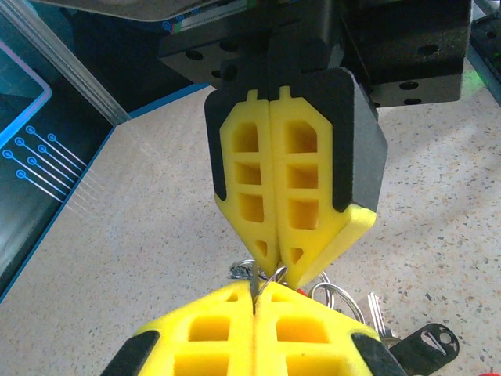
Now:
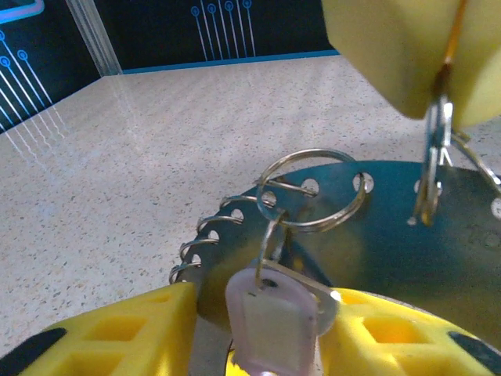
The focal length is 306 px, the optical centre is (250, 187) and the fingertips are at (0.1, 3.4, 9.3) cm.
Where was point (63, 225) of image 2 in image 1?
[144, 271]
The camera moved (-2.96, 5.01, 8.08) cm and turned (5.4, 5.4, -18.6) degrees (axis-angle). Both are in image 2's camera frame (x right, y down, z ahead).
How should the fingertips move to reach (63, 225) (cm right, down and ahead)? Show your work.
Match in image 1: (144, 271)
Lens distortion: small
Without the rotation = (144, 271) rotated by (-5.4, -5.4, 18.6) degrees = (80, 260)
Shift in y = 260 − 225 = 35 px
Pixels from centre = 260 − 187 = 73 px
Depth = (focal length × move down − pixels from centre × move ahead) ÷ shift = (306 × 5.01 − 73 × 8.08) ÷ 35 = (1533.06 − 589.84) ÷ 35 = 943.22 ÷ 35 = 26.9 cm
Right of the camera ≈ -16.6 cm
Down from the camera ≈ 3.4 cm
From the fingertips = (right, down, depth) − fingertips = (-16.6, 3.4, 26.9) − (0.1, 3.4, 9.3) = (-16.7, 0.0, 17.6) cm
Would the fingertips close on that exact spot? no
